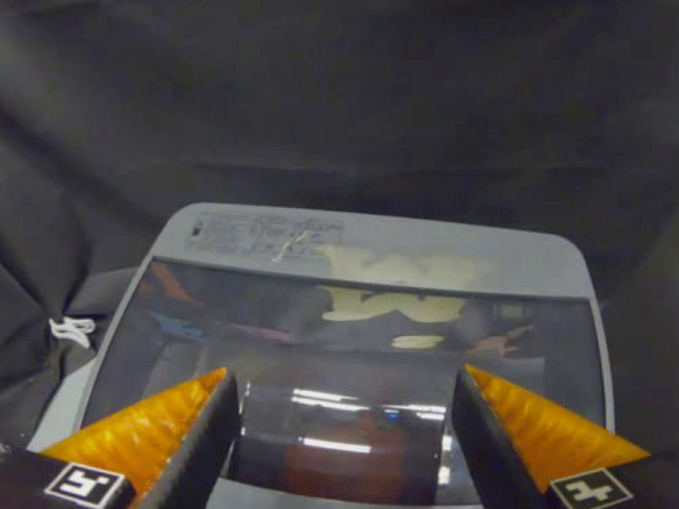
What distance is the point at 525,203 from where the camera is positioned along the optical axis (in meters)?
0.676

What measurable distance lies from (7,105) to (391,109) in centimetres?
62.9

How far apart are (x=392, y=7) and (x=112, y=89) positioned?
1.335ft

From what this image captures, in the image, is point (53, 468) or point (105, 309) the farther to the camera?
point (105, 309)

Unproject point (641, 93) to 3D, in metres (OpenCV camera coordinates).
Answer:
(0.434, -0.251, 0.475)

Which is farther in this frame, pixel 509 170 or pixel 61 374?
pixel 61 374

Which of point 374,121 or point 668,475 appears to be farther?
point 374,121

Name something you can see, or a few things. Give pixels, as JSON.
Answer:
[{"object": "washing machine", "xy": [369, 240]}, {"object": "white cord", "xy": [71, 331]}]

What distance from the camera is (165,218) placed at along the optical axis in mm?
756

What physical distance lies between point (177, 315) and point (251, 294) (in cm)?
5.8

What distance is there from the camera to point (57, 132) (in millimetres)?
586

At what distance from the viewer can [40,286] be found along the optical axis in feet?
2.972

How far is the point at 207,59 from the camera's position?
1.598 ft

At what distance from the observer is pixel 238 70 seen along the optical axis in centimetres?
50.2

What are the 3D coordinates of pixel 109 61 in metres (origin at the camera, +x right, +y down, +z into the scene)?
(-0.322, -0.289, 0.484)

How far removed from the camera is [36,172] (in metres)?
0.662

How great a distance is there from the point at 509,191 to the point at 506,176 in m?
0.036

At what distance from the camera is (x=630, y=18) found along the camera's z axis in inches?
15.06
